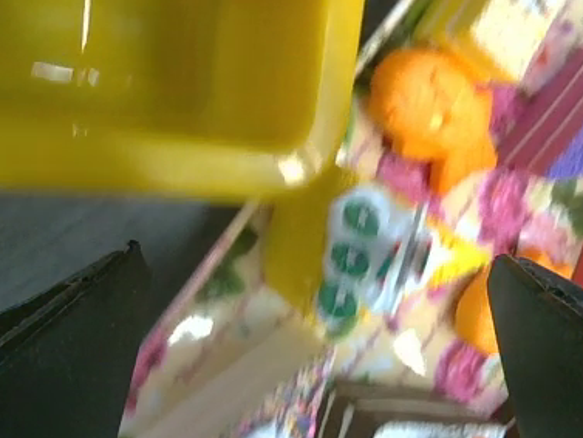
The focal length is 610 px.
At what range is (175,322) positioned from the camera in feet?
0.64

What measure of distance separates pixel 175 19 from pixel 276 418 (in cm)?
11.8

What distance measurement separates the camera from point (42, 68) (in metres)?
0.16

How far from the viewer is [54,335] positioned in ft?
0.33

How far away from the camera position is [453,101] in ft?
0.65

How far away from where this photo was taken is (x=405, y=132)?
0.20 m

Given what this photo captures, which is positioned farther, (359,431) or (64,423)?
(359,431)

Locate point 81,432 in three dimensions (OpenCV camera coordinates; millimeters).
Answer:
(-37, 37, 110)

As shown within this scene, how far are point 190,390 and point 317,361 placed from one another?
4.7 centimetres

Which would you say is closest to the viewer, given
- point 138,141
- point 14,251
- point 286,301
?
point 138,141

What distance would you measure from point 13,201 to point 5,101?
0.03 metres

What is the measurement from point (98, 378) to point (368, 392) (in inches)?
4.85

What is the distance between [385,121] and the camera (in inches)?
7.77

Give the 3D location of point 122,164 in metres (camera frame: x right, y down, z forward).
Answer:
(-0.031, -0.010, 0.114)

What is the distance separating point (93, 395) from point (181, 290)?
70mm

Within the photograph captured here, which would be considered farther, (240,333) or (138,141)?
(240,333)

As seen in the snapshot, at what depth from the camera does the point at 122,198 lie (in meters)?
0.18

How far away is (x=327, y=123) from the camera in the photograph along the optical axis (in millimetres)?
134

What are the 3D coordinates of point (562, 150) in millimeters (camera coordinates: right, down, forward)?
(97, -24, 210)

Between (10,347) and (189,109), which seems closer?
(10,347)

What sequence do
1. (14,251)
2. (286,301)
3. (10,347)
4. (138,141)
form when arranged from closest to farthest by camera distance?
1. (10,347)
2. (138,141)
3. (14,251)
4. (286,301)

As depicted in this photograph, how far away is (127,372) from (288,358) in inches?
2.63

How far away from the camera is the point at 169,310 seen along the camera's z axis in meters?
0.18
